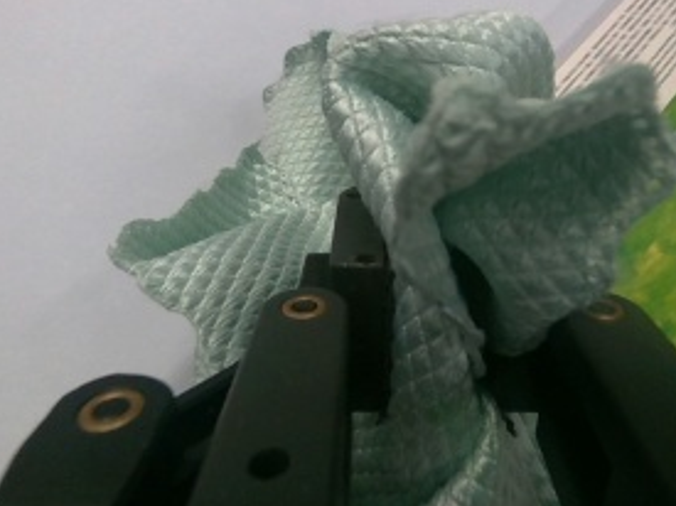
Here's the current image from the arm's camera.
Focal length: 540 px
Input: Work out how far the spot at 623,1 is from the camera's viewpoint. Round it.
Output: 15cm
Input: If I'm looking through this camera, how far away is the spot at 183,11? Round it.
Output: 18cm
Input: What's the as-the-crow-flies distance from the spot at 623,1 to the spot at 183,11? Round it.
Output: 14cm
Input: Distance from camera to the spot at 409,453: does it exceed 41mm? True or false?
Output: true
